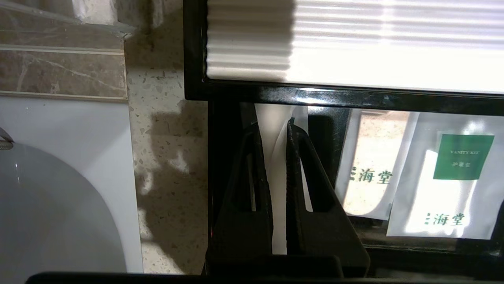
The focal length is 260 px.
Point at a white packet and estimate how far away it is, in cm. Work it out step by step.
Position in the image: (380, 129)
Endpoints: (341, 154), (401, 168)
Apparent size = √((401 - 341)² + (168 - 154)²) = 62 px
Actual size ≈ 3.7 cm
Distance = focal length × actual size / apparent size = 260 × 3.7 / 62 = 15.5 cm
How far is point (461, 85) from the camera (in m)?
0.111
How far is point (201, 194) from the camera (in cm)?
18.6
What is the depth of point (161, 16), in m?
0.152
